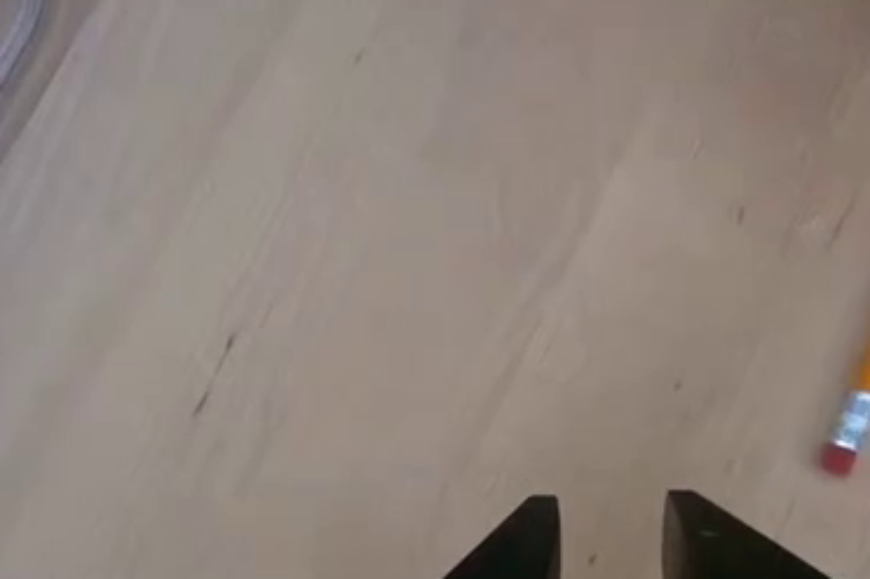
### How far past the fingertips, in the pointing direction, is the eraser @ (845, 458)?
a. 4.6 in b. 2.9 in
b. 2.9 in

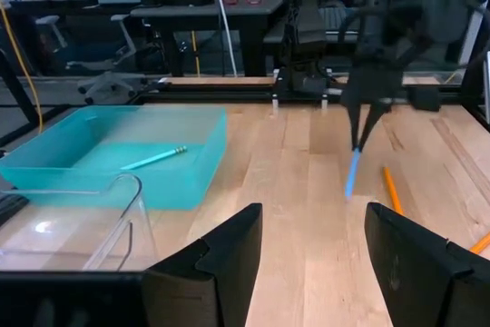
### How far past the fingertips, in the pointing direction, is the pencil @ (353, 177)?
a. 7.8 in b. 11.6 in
b. 11.6 in

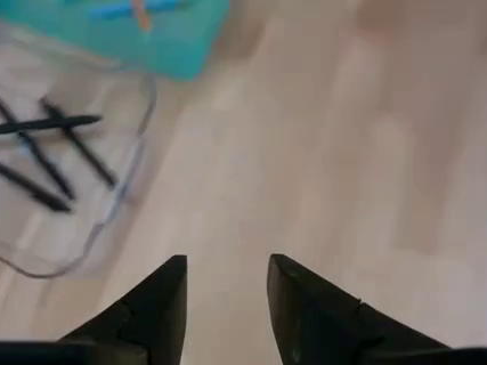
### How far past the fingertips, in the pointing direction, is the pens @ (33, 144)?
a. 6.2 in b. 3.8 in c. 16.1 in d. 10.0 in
d. 10.0 in

